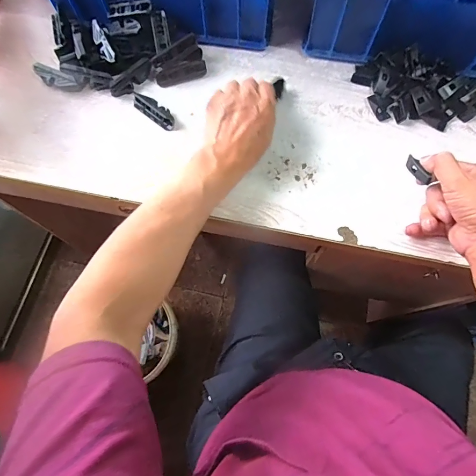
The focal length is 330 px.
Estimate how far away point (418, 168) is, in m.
0.383
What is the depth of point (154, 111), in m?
0.450
